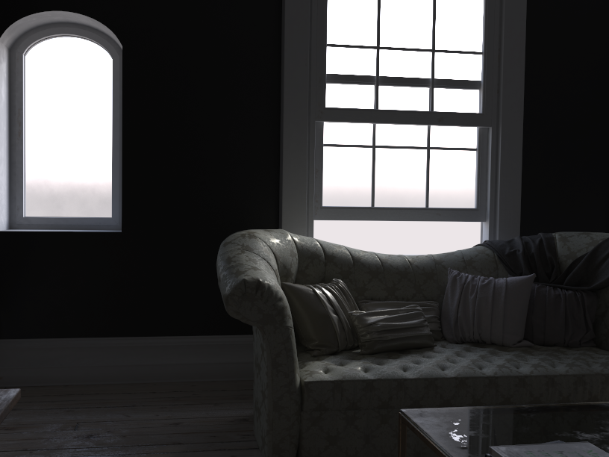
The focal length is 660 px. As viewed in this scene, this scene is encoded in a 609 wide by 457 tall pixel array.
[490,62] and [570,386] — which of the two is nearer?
[570,386]

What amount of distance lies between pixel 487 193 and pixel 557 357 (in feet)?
5.35

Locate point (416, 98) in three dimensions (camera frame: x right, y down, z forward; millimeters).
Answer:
(835, -970, 4971)

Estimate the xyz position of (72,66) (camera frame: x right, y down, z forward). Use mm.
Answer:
(-1729, -1206, 4876)

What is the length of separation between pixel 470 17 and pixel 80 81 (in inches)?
117

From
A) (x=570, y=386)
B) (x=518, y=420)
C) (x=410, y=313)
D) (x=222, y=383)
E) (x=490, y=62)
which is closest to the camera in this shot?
(x=518, y=420)

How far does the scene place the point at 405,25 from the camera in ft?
16.2

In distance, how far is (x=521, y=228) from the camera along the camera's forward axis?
527 centimetres

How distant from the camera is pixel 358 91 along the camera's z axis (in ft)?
16.0

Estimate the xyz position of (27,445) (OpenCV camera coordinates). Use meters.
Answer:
(-1.47, 1.15, 3.44)

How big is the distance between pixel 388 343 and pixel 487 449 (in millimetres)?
1776

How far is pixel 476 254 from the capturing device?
15.0 ft

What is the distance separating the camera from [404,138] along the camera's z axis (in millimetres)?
5024

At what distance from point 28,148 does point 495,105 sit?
11.5 feet

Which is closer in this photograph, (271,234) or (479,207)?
(271,234)

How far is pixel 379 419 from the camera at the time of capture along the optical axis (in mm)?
3354

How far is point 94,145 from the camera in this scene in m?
4.93

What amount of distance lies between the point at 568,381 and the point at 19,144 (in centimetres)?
396

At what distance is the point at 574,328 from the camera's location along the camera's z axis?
4135 mm

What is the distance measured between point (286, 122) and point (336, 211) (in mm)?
758

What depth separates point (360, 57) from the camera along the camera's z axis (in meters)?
4.87

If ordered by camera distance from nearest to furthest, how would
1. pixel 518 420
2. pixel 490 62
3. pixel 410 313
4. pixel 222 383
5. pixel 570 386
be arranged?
pixel 518 420, pixel 570 386, pixel 410 313, pixel 222 383, pixel 490 62

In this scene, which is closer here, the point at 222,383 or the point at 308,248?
the point at 308,248
